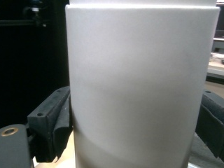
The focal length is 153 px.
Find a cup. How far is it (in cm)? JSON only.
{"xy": [140, 87], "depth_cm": 5.4}
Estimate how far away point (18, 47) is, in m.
0.961
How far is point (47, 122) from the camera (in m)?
0.063
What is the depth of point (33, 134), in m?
0.064
